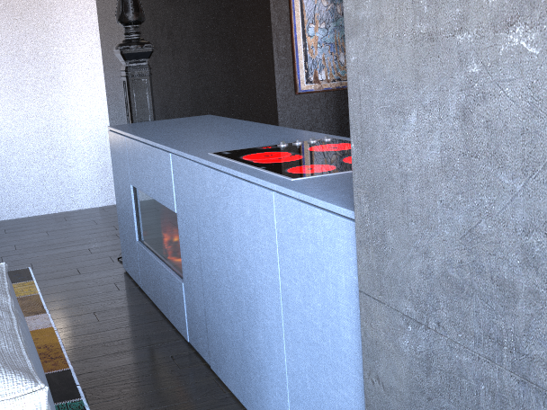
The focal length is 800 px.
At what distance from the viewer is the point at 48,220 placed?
618cm

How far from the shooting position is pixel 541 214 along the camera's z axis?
3.84ft

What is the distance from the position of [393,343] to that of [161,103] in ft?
31.7

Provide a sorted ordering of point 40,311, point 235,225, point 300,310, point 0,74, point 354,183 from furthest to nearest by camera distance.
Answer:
point 0,74 > point 40,311 > point 235,225 > point 300,310 > point 354,183

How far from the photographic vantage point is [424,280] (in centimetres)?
149

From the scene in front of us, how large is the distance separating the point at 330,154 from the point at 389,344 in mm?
1072

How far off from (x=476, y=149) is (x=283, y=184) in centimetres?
90

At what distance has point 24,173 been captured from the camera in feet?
20.8

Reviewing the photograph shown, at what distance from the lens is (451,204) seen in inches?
54.2

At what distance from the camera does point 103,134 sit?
257 inches

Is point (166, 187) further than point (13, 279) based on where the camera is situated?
No

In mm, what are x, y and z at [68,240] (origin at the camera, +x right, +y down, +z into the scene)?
(-1416, 246, 5447)

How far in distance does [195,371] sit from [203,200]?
0.71 metres

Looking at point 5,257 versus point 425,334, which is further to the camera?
point 5,257

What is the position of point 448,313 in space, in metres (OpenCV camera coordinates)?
(0.31, 0.19, 1.43)

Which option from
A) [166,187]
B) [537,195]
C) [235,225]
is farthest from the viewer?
[166,187]

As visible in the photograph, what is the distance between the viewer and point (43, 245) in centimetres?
537

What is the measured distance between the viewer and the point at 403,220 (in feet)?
5.03

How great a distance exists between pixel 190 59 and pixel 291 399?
24.7 feet

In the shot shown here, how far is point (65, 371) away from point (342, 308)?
5.40ft

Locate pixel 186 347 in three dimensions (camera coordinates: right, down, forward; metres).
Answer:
(-0.36, 0.60, 3.33)

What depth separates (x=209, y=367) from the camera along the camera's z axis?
3104mm

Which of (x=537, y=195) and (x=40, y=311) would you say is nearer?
(x=537, y=195)
